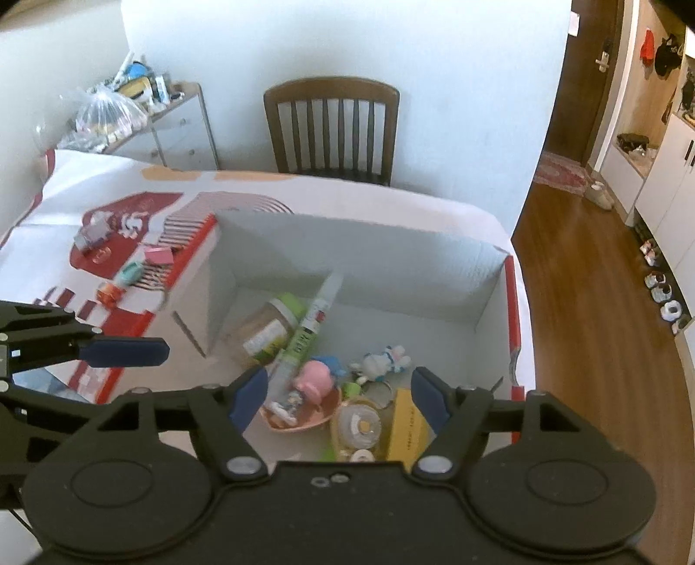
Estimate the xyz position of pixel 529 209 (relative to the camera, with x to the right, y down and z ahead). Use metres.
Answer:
(1.144, -0.532, 1.676)

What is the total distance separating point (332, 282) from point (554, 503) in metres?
0.275

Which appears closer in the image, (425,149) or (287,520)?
(287,520)

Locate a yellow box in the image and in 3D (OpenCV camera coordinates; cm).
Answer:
(408, 430), at (5.1, 10.2, 22.7)

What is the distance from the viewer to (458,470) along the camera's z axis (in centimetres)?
5.4

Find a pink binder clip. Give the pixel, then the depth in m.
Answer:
(159, 255), 0.383 m

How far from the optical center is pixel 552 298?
126.6cm

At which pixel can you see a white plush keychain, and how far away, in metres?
(385, 359), 0.283 metres

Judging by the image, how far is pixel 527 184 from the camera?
1009 millimetres

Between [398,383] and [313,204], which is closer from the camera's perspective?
[398,383]

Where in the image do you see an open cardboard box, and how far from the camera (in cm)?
[348,252], 28.9 cm

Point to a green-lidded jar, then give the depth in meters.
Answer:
(269,330), 0.279 meters

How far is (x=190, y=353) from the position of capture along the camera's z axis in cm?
27.8

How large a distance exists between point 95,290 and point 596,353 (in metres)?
1.651

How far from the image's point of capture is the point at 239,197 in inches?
18.85

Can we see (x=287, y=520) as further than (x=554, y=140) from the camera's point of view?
No

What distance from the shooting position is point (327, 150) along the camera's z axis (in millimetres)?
1091

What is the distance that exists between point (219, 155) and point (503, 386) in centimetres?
137.7

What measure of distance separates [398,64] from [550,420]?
1.059 m

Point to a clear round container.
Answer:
(359, 428)

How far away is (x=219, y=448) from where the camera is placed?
60 millimetres

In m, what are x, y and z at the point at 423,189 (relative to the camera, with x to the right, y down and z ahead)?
(0.310, -0.405, 1.149)

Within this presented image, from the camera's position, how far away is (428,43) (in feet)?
2.376
